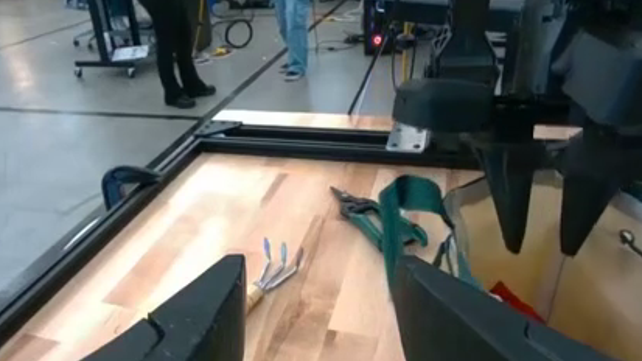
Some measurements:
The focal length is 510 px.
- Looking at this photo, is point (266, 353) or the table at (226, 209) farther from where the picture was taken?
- the table at (226, 209)
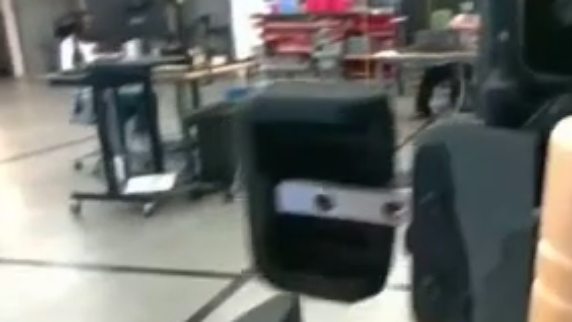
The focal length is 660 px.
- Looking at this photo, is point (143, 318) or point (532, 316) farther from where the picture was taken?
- point (143, 318)
